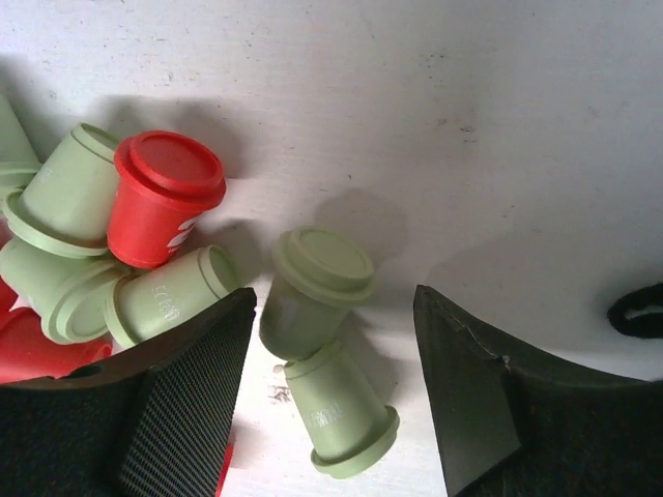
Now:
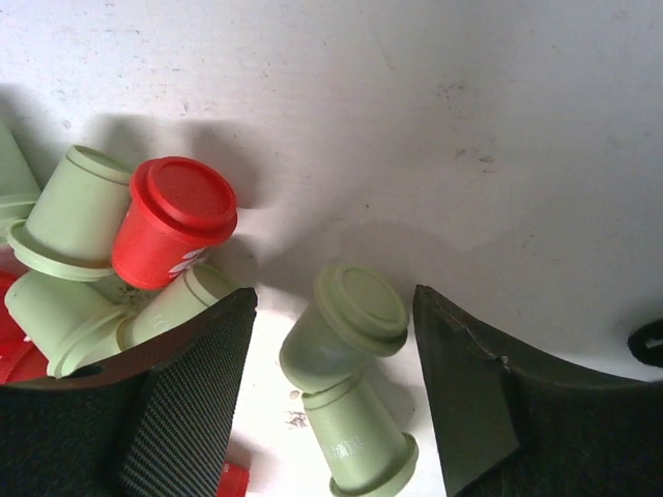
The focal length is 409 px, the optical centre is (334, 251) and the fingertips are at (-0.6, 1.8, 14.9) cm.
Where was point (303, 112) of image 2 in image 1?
[286, 82]
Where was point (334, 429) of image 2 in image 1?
[313, 397]
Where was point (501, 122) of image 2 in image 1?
[482, 91]
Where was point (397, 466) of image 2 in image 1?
[376, 433]
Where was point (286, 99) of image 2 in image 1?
[269, 70]
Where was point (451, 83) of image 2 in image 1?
[432, 52]
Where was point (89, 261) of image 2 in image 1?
[84, 240]
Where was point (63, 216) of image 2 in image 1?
[61, 193]
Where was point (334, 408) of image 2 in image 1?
[313, 377]
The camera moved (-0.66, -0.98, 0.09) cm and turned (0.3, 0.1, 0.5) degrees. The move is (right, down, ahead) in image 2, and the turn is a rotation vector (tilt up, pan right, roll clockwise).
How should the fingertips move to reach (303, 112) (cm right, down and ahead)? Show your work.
In image 1: (286, 82)
Lens distortion: small
Without the rotation = (286, 82) rotated by (-0.3, -0.1, -0.5) degrees = (284, 85)
Shift in y = 85 - 112 = -27 px
Pixels from centre = 85 - 251 = -166 px
Depth = (focal length * move down - pixels from centre * move ahead) / shift = (409 * (-0.98) - (-166) * 0.09) / (-27) = (-400.82 - (-14.94)) / (-27) = -385.88 / (-27) = 14.3 cm
Right of the camera = (x - centre x) * depth / focal length = (303 - 334) * 14.3 / 409 = -1.1 cm
Down from the camera = (y - centre y) * depth / focal length = (112 - 251) * 14.3 / 409 = -4.9 cm
From the fingertips = (right, down, depth) - fingertips = (-1.1, -4.9, 14.3) - (-0.6, 1.8, 14.9) = (-0.5, -6.7, -0.6) cm
Between the fingers? no
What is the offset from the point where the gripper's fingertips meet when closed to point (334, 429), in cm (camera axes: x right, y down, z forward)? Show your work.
In image 1: (313, 397)
Lens distortion: small
Without the rotation = (313, 397) rotated by (-0.3, -0.1, -0.5) degrees = (314, 400)
Shift in y = 400 - 429 = -29 px
Pixels from centre = 400 - 251 = 149 px
Depth = (focal length * move down - pixels from centre * move ahead) / shift = (409 * (-0.98) - 149 * 0.09) / (-29) = (-400.82 - 13.41) / (-29) = -414.23 / (-29) = 14.3 cm
Right of the camera = (x - centre x) * depth / focal length = (334 - 334) * 14.3 / 409 = 0.0 cm
Down from the camera = (y - centre y) * depth / focal length = (429 - 251) * 14.3 / 409 = 6.2 cm
From the fingertips = (right, down, depth) - fingertips = (0.0, 6.2, 14.3) - (-0.6, 1.8, 14.9) = (0.6, 4.4, -0.6) cm
Between the fingers? no
